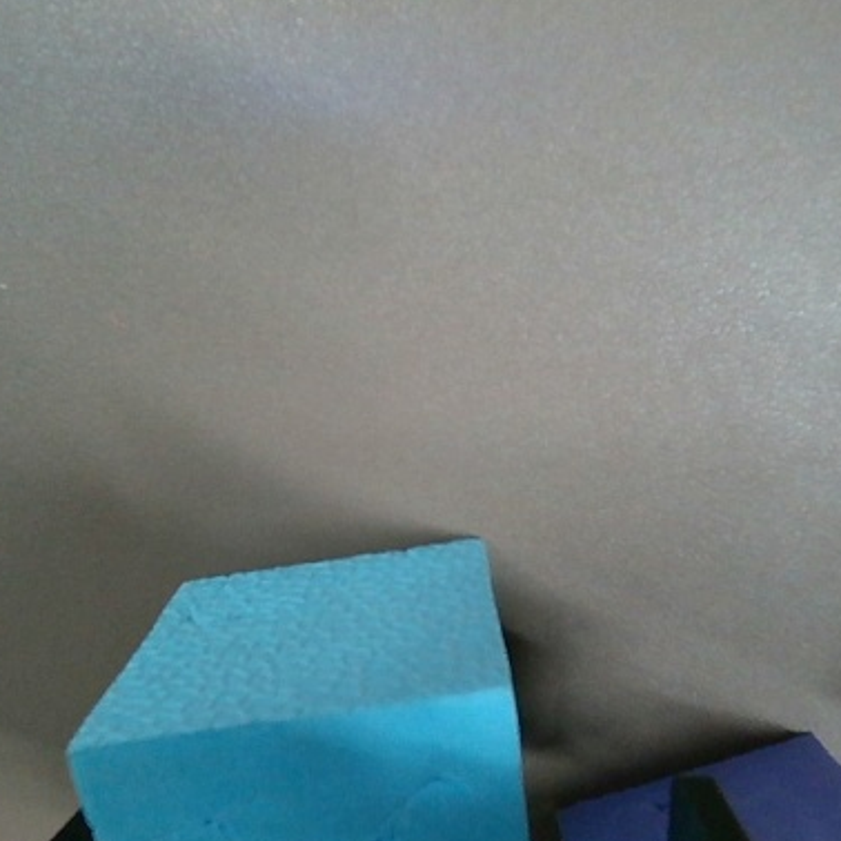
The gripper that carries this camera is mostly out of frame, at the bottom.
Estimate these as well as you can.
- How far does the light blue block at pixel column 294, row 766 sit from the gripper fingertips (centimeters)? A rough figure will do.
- 6 cm
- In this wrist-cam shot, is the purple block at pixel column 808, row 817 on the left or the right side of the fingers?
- right
